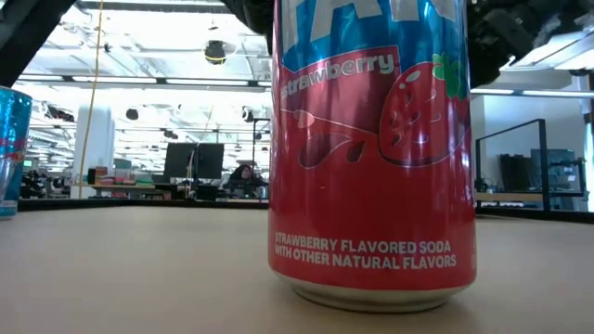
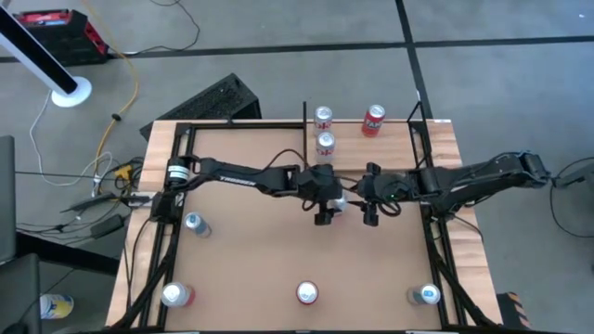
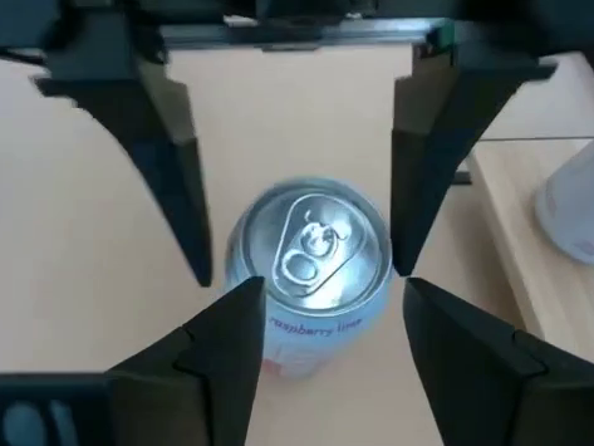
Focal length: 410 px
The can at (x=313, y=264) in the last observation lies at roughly 14 centimetres from the camera.
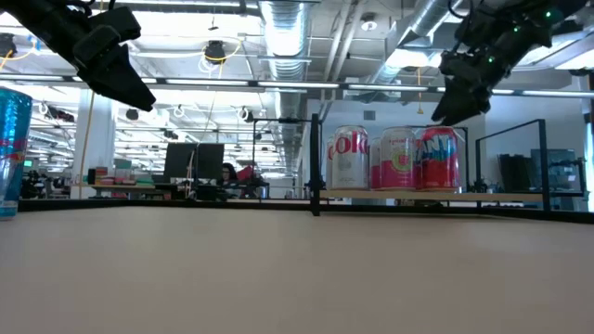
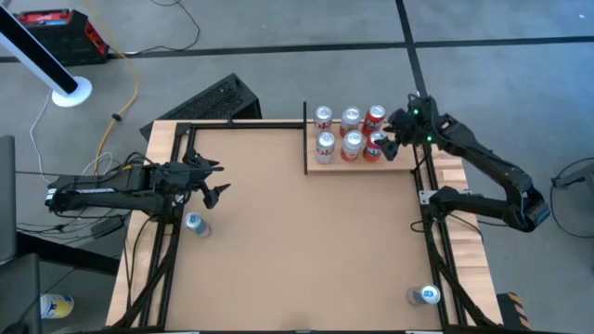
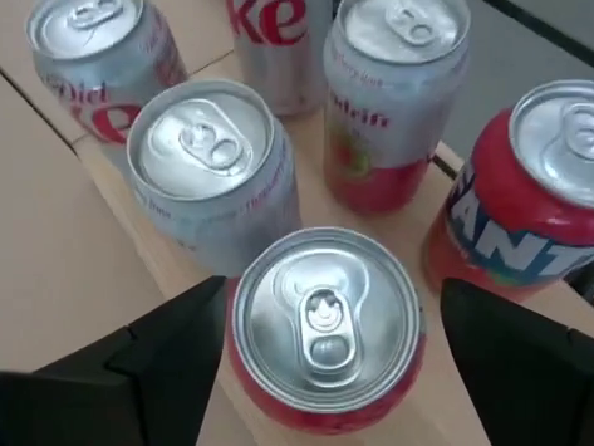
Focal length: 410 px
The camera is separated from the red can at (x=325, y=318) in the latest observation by 12 centimetres.
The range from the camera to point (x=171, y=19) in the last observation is 40 centimetres.
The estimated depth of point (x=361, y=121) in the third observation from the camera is 33 centimetres.
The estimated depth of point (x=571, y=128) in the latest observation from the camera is 14 centimetres.
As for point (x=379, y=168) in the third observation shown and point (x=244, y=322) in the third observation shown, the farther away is point (x=379, y=168) in the third observation shown.
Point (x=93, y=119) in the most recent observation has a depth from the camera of 20 centimetres.
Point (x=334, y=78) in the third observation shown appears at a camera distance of 35 centimetres.
